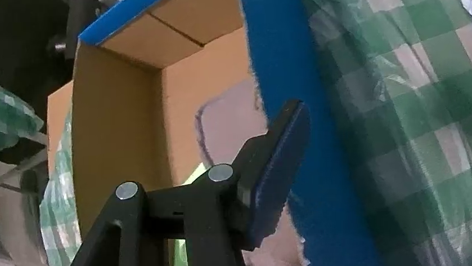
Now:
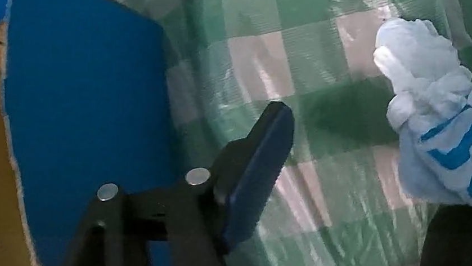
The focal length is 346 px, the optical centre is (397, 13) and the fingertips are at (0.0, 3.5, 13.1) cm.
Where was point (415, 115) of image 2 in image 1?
out of view
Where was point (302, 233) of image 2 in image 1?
[420, 87]
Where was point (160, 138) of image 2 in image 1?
[311, 62]
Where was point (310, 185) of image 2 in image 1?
[421, 57]
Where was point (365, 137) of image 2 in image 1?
[451, 27]
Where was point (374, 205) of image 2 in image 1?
[464, 64]
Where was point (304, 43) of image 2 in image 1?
out of view
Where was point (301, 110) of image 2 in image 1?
[409, 14]
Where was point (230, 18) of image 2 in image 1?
out of view
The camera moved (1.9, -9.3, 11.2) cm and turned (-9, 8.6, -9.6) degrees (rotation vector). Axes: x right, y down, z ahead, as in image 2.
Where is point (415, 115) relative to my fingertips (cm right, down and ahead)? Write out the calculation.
In image 1: out of view, so can't triangulate
Depth by eye ≈ 13.8 cm
Right of the camera ≈ 0.8 cm
Down from the camera ≈ 4.2 cm
Offset = (right, down, depth) - fingertips = (0.8, 4.2, 13.8) - (0.0, 3.5, 13.1) = (0.8, 0.7, 0.7) cm
Is that point where the fingertips would close? maybe
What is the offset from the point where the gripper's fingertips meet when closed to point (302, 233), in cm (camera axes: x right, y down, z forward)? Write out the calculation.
In image 1: (420, 87)
Lens distortion: too large to triangulate
Depth by eye ≈ 14.0 cm
Right of the camera ≈ -4.6 cm
Down from the camera ≈ 10.7 cm
Offset = (right, down, depth) - fingertips = (-4.6, 10.7, 14.0) - (0.0, 3.5, 13.1) = (-4.6, 7.2, 0.9) cm
Is that point where the fingertips would close? no
